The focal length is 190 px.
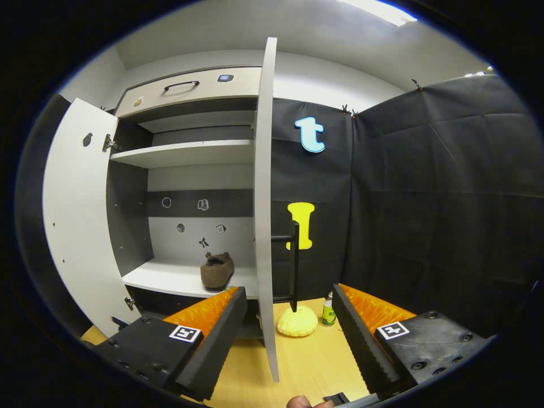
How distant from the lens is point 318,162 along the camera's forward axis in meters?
1.132

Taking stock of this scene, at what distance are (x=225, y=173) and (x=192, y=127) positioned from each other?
27.0cm

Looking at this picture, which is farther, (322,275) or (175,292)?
(322,275)

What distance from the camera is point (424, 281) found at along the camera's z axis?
549mm

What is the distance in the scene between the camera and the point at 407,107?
659mm

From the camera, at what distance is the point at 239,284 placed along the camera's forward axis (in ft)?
1.656

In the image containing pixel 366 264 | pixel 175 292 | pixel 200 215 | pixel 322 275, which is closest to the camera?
pixel 175 292

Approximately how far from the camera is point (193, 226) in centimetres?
69.9

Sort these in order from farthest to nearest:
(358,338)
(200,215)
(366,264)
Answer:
(366,264)
(200,215)
(358,338)

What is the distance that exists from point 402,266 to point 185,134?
1251 millimetres

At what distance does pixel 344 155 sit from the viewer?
116.6 centimetres

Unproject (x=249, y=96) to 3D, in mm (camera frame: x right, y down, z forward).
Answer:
(-70, -338, 424)

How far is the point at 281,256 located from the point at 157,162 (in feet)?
2.966

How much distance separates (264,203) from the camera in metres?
0.175

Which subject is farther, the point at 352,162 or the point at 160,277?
the point at 352,162

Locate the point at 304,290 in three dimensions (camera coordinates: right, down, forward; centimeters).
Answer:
(22.0, 69.1, 113.7)

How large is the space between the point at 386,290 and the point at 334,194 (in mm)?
770

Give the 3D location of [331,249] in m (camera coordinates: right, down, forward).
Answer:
(0.401, 0.353, 1.159)

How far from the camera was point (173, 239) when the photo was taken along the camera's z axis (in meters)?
0.690

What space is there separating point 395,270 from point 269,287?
91.1 cm

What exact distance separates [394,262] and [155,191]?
1.230m

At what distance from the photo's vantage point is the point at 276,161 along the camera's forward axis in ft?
3.563

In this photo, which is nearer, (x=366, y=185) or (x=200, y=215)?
(x=200, y=215)
